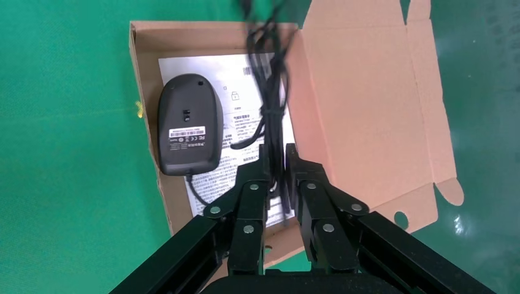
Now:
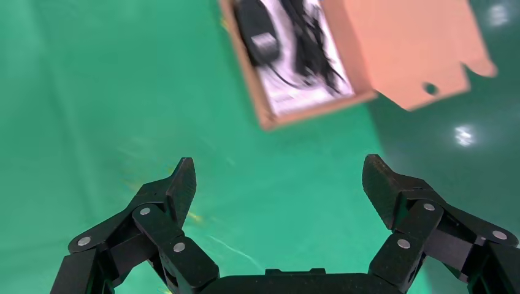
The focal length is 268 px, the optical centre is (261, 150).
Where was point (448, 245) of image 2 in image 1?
on the gripper
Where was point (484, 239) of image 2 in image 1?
on the gripper
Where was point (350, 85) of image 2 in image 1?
hidden
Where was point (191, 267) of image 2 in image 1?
on the gripper
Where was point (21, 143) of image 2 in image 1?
out of view
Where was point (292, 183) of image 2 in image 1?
out of view
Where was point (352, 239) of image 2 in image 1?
out of view
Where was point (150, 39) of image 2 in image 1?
out of view
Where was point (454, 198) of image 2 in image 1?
out of view
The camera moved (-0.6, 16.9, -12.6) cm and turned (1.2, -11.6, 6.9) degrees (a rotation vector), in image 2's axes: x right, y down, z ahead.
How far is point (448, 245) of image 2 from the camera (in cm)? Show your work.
In image 1: it moves with the camera, so can't triangulate
Depth: about 9.6 cm
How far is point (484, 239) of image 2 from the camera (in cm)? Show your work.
In image 1: it moves with the camera, so can't triangulate
Depth: about 8.7 cm
